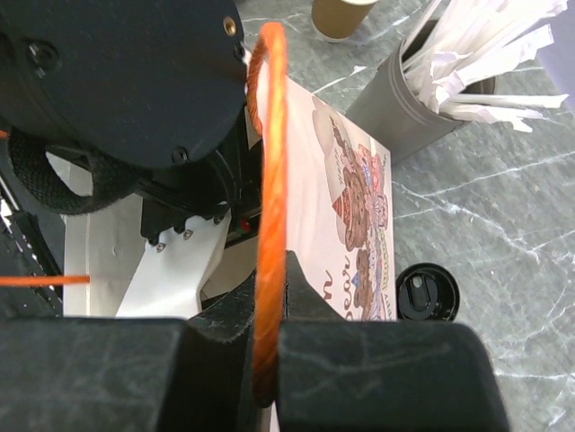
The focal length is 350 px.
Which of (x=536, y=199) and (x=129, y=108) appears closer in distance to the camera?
(x=129, y=108)

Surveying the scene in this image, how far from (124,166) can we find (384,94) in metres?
0.315

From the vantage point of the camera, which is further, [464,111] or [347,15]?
[347,15]

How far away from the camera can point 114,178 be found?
9.4 cm

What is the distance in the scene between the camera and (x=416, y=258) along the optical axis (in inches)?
18.27

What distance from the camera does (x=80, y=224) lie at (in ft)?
0.760

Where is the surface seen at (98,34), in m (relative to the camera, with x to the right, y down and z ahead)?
(-0.041, -0.037, 0.073)

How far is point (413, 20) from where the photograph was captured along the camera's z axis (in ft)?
1.712

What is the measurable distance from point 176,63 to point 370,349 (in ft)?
0.270

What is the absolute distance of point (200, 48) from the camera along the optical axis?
9.2cm

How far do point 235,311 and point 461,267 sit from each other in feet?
1.514

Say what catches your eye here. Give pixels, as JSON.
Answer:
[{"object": "white bear-printed paper bag", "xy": [355, 207]}, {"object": "orange bag handle", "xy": [270, 180]}]

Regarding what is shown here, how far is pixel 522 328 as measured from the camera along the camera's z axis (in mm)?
478

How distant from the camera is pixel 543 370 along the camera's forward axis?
475 mm

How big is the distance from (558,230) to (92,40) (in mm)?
618

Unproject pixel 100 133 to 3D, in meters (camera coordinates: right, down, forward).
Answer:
(-0.043, -0.018, 0.078)

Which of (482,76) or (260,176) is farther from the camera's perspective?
(482,76)

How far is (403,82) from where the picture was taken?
32.0cm
